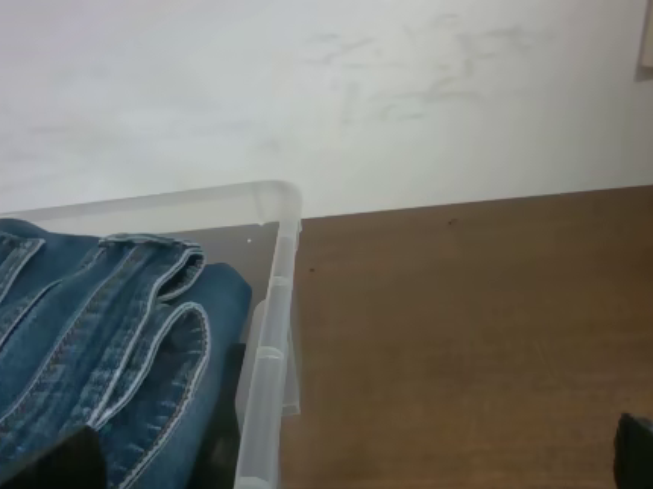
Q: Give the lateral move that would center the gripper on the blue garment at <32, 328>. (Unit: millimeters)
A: About 154mm left, I think.
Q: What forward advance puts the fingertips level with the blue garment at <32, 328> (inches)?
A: About 5.5in along the axis.
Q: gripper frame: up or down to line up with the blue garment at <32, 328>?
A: Go down.
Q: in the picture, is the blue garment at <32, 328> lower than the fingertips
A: No.
